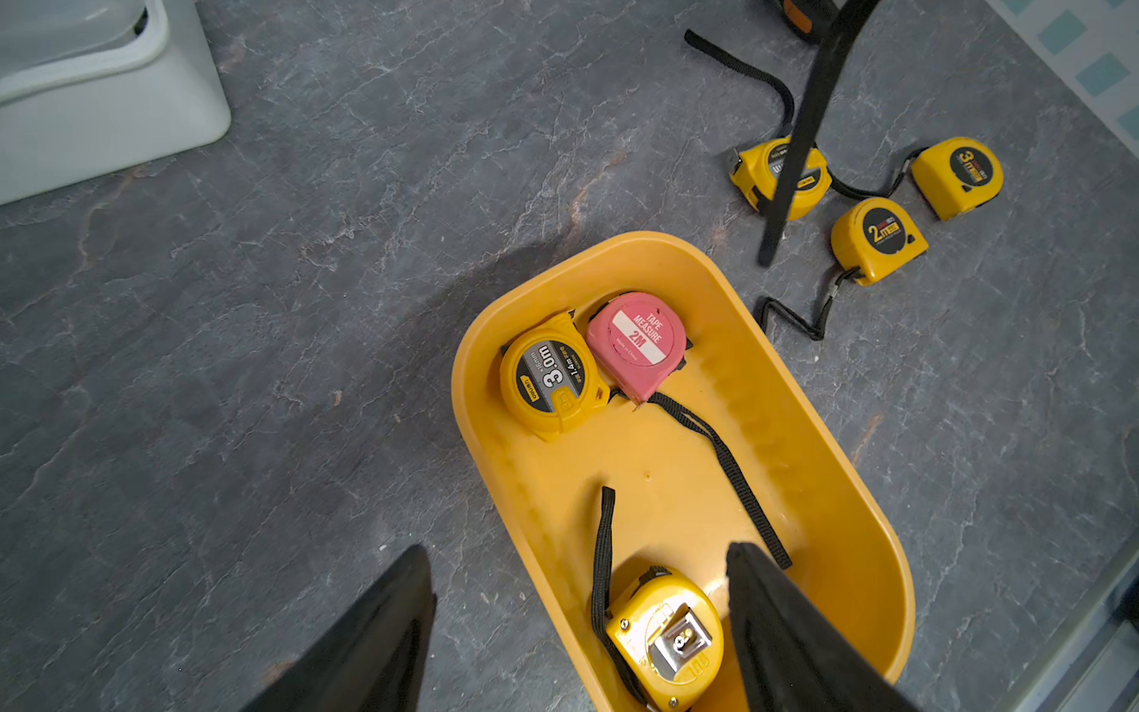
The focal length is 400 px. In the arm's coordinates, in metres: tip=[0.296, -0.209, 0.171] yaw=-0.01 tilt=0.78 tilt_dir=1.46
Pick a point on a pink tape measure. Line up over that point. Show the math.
Pink tape measure: at (638, 343)
Spot straight below the gripper: (549, 515)
Offset right in the image ~ 0.053 m
Offset up in the image ~ 0.095 m
Image right, in the arm's axes = (cos(yaw), sin(yaw)) = (cos(-0.01), sin(-0.01)) = (1.000, -0.010)
Image up, in the arm's axes = (-sin(yaw), cos(yaw)) = (0.010, 1.000)
Move = offset right * image right + offset up * image up = 0.053 * (1.000, -0.010) + 0.095 * (0.010, 1.000) = (0.054, 0.094) m
Goal = tip + move = (0.296, -0.209) + (0.054, 0.094) = (0.350, -0.115) m
Distance to move = sqrt(0.054**2 + 0.094**2) = 0.108 m
Lined up before moving (within 0.02 m)? 0.108 >= 0.02, so no
